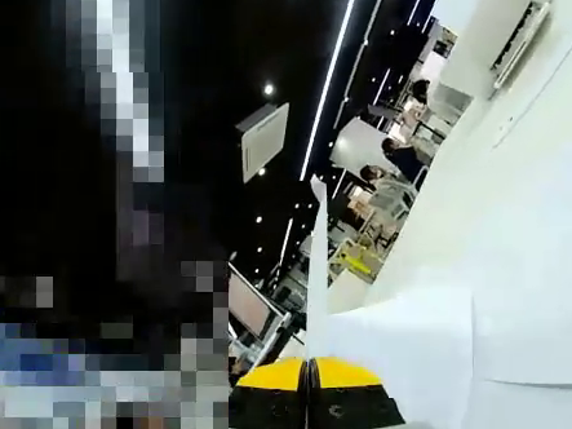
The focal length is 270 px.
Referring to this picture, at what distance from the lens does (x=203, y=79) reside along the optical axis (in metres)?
2.518

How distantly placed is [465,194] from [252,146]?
3337 mm

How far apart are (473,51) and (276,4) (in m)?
2.967

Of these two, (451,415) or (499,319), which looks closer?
(451,415)

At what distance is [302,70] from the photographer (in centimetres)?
372.9

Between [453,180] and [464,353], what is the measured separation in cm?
44.6

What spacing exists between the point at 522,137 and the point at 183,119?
115.14 inches

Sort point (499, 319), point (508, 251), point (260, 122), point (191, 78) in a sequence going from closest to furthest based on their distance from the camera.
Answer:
point (499, 319)
point (508, 251)
point (191, 78)
point (260, 122)

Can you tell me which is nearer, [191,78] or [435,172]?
[435,172]

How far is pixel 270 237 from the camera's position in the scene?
17.677 feet

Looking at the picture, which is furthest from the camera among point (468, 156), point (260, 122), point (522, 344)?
point (260, 122)

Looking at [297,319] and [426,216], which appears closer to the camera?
[426,216]

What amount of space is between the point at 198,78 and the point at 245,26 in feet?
2.594

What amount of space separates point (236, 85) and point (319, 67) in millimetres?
1772

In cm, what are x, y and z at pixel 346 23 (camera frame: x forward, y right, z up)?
(351.2, 89.2, 309.7)

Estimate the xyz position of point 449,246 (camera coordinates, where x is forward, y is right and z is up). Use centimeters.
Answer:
(31.8, 22.1, -4.0)

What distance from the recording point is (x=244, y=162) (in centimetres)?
358.3

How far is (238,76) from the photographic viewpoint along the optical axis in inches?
113.21

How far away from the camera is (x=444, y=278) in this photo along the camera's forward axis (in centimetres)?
27.3

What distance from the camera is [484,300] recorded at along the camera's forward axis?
0.547 ft

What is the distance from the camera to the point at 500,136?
1.068 ft

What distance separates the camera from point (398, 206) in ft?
11.777

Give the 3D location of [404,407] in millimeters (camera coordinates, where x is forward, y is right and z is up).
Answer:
(166, 96, -158)
